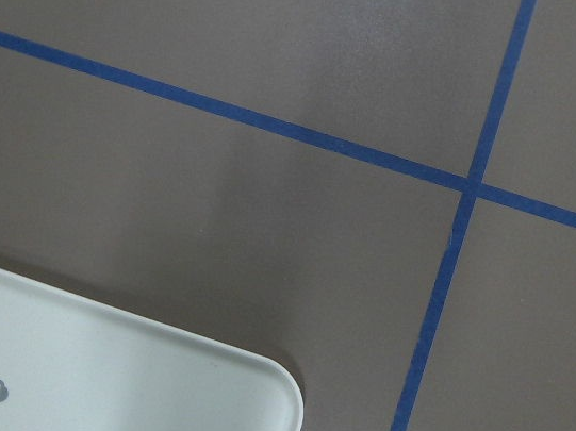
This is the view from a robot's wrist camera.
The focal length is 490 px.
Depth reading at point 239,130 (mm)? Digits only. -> 337
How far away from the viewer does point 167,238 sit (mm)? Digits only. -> 333
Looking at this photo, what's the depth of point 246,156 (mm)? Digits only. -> 336
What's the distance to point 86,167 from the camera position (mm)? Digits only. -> 336
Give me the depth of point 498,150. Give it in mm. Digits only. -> 336
